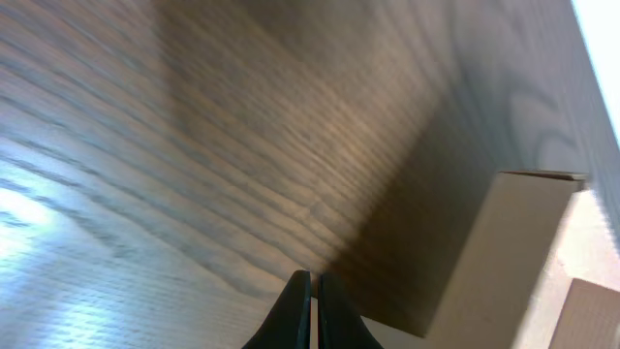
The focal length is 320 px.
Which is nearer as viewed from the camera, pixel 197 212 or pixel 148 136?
pixel 148 136

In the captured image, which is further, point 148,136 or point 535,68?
point 535,68

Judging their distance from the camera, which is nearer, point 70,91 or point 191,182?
point 70,91

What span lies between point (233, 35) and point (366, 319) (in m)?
0.246

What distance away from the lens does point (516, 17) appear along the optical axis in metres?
0.250

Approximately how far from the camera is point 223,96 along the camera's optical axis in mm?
163

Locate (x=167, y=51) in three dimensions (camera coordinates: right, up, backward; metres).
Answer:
(-0.068, 0.057, -0.145)

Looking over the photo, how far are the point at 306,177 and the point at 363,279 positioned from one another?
0.113 m

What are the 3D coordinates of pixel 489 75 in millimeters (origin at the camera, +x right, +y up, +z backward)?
(145, 82, -256)

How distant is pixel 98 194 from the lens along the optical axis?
0.149 metres

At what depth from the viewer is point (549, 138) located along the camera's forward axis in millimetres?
334

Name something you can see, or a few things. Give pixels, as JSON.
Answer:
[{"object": "container", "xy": [489, 253]}]

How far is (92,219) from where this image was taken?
15.1 cm

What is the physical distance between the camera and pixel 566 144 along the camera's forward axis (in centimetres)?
35.6

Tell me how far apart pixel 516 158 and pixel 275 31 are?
0.910 feet

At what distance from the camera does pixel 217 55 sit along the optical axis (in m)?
0.155

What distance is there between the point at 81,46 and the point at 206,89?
0.053 m

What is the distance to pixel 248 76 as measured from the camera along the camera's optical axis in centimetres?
16.6
